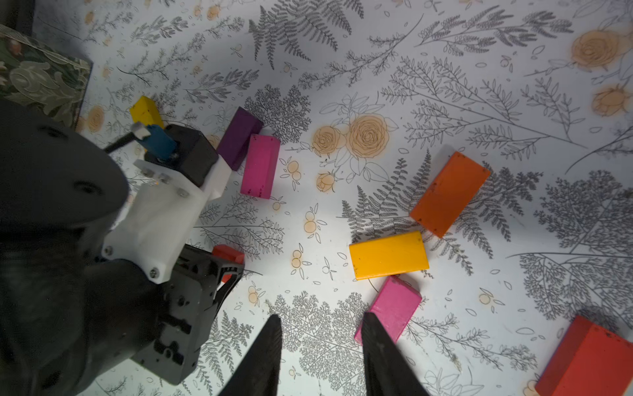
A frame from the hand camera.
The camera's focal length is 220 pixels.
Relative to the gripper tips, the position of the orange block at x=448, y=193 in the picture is higher.
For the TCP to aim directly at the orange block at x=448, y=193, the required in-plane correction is 4.0 inches right and 0.5 inches up.
